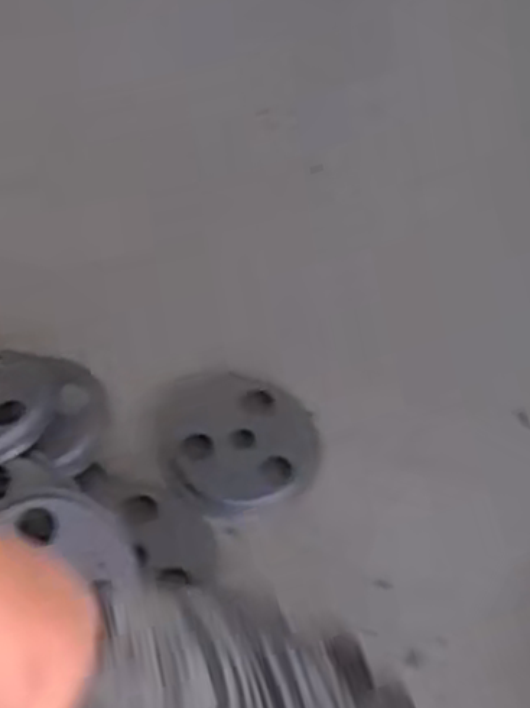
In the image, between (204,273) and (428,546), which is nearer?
(428,546)

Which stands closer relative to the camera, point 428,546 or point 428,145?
point 428,546

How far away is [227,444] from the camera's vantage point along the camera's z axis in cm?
82.9

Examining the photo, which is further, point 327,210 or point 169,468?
point 327,210

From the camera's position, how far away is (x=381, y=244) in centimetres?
115.8

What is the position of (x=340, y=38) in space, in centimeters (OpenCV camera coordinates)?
(8.1, -34.1, 111.6)

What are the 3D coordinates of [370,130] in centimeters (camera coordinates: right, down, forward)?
(11.4, -24.3, 113.1)

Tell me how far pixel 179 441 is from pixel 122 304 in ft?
1.262

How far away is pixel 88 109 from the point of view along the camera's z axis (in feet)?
3.628

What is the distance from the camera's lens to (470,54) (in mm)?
1148

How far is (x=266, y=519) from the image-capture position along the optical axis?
2.652 feet

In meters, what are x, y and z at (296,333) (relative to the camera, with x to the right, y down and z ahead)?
(0.035, -0.025, 1.184)

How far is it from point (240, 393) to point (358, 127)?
0.403 m

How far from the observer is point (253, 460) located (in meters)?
0.825

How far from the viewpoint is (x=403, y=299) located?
1.162m

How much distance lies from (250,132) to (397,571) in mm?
533

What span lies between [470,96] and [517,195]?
0.395ft

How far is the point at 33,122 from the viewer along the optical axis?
3.561ft

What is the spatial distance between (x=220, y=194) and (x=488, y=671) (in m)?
0.586

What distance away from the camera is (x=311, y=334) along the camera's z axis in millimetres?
1184

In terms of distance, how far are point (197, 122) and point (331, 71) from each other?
6.09 inches
